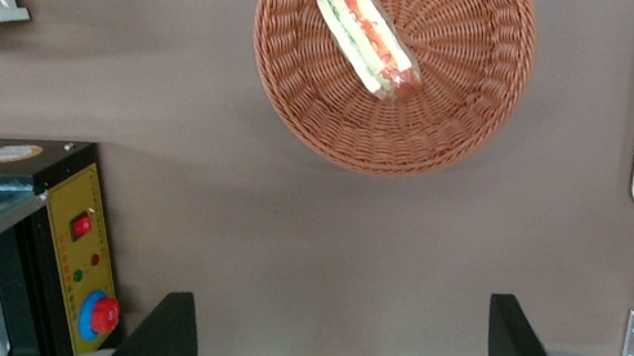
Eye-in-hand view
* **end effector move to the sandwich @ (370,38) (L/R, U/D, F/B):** 0 cm right / 10 cm up / 33 cm forward.
